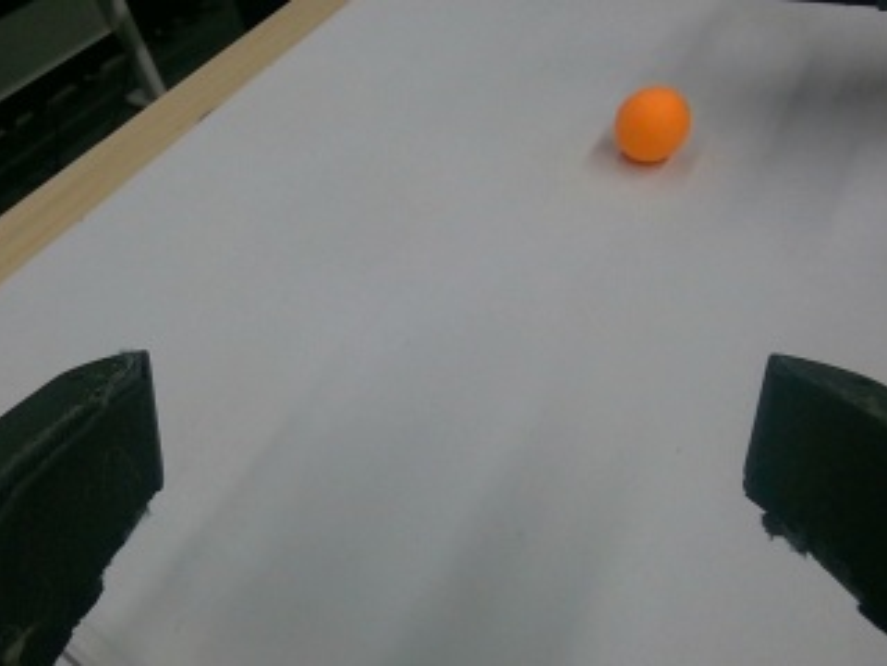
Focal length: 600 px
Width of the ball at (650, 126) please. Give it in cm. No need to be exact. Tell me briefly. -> The ball at (650, 126) is roughly 4 cm across.
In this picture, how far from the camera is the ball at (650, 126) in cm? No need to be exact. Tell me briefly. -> From the viewpoint of this photo, the ball at (650, 126) is 33 cm away.
